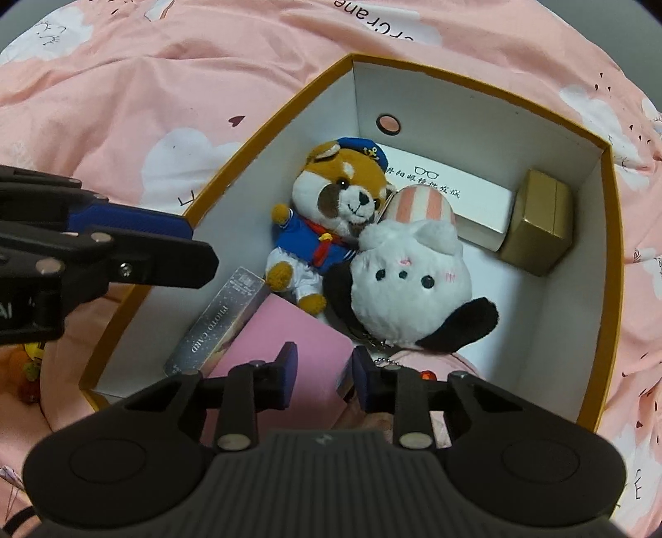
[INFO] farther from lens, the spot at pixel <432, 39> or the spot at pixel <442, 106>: The spot at pixel <432, 39>.
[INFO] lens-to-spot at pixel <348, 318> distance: 20cm.
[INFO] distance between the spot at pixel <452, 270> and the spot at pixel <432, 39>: 33cm.
